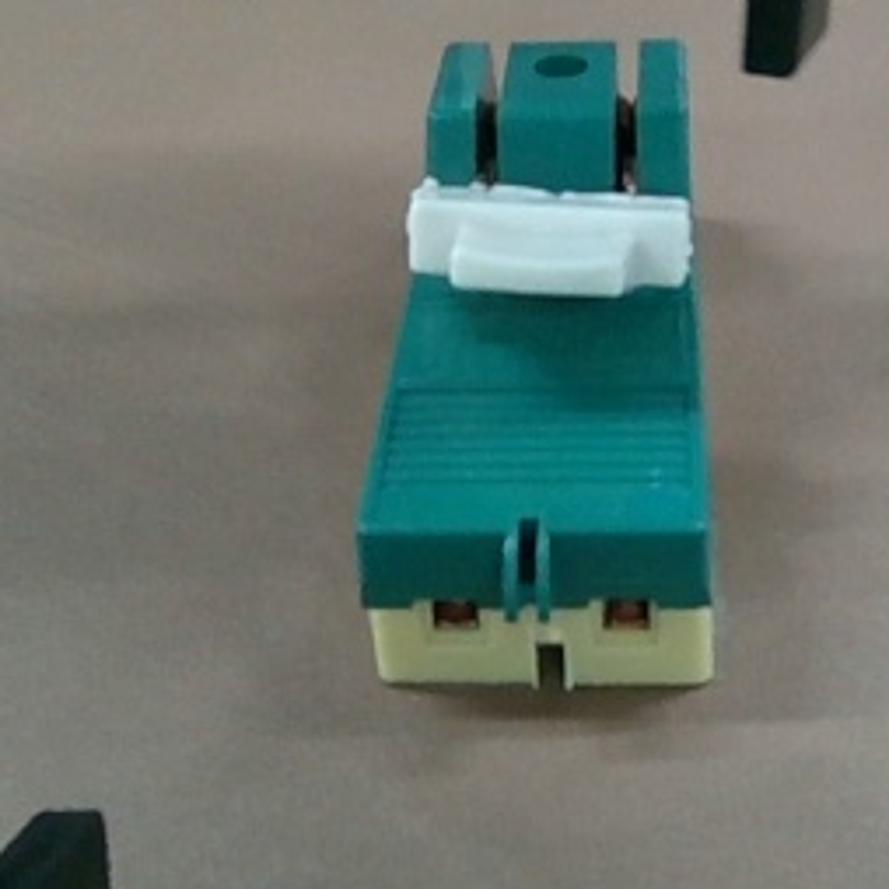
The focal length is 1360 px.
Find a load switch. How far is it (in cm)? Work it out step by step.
Position in the image: (540, 404)
Opposite edges: (393, 364), (701, 364)
Span in pixels = 701 − 393 = 308 px
Actual span ≈ 4.2 cm
Depth = focal length × actual span ÷ span in pixels = 1360 × 4.2 ÷ 308 = 18.5 cm
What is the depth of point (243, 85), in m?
0.330
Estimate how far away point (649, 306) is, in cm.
19.3
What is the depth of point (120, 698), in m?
0.180
